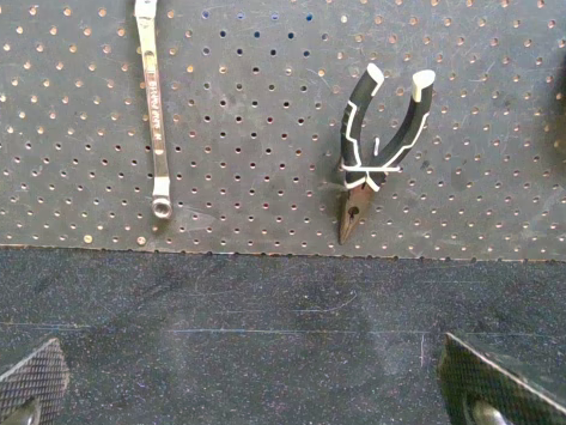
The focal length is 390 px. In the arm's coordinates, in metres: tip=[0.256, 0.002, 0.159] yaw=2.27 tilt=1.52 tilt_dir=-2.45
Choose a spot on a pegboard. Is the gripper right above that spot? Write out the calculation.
Pegboard: at (8, 157)
Where the gripper would land: below the image
Error right in the image ≈ -0.218 m
Error up in the image ≈ 0.241 m
Image right, in the arm's axes = (cos(yaw), sin(yaw)) = (cos(2.27), sin(2.27)) = (-0.644, 0.765)
Image up, in the arm's axes = (-sin(yaw), cos(yaw)) = (-0.765, -0.644)
Move = error right × image right + error up × image up = -0.218 × (-0.644, 0.765) + 0.241 × (-0.765, -0.644) = (-0.044, -0.322) m
Target = tip + move = (0.256, 0.002) + (-0.044, -0.322) = (0.212, -0.320) m
Length of the move = √((-0.044)² + (-0.322)²) = 0.325 m
Lined up (within 0.02 m)? 0.325 ≥ 0.02, so no
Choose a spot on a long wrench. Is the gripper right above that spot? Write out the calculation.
Long wrench: at (158, 129)
Where the gripper would land: below the image
Error right in the image ≈ -0.083 m
Error up in the image ≈ 0.240 m
Image right, in the arm's axes = (cos(yaw), sin(yaw)) = (cos(2.27), sin(2.27)) = (-0.644, 0.765)
Image up, in the arm's axes = (-sin(yaw), cos(yaw)) = (-0.765, -0.644)
Move = error right × image right + error up × image up = -0.083 × (-0.644, 0.765) + 0.240 × (-0.765, -0.644) = (-0.130, -0.218) m
Target = tip + move = (0.256, 0.002) + (-0.130, -0.218) = (0.126, -0.216) m
Length of the move = √((-0.130)² + (-0.218)²) = 0.254 m
Lined up (within 0.02 m)? 0.254 ≥ 0.02, so no
